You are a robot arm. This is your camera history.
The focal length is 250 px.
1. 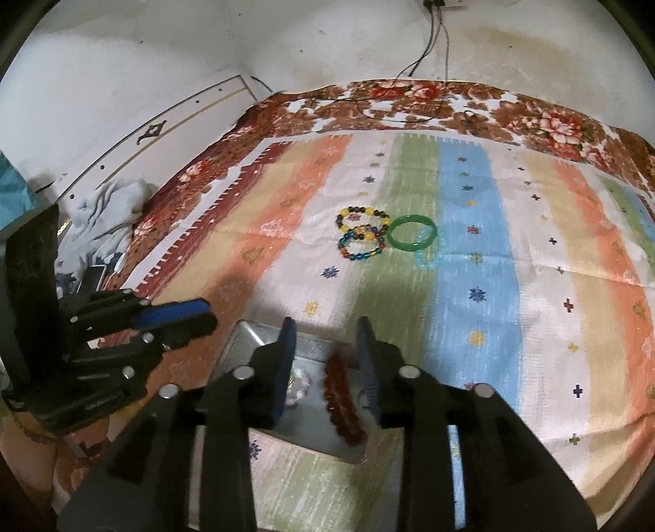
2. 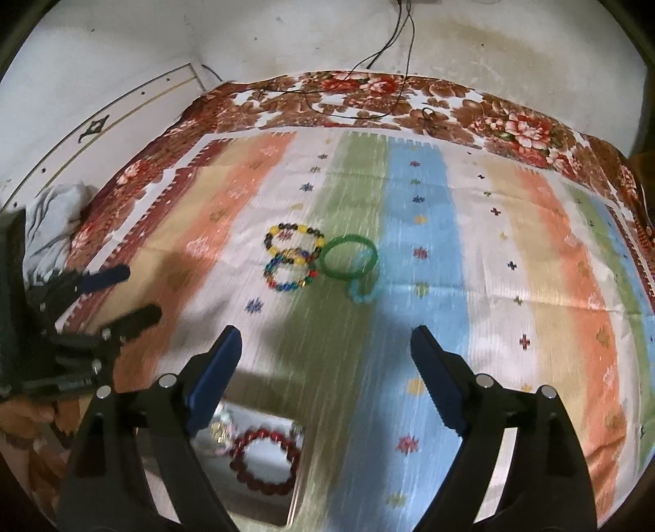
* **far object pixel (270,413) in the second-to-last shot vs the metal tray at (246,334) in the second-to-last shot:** the metal tray at (246,334) in the second-to-last shot
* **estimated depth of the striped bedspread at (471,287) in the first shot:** 0.271 m
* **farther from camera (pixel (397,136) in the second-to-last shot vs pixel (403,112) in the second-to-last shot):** pixel (403,112) in the second-to-last shot
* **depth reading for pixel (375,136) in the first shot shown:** 0.592 m
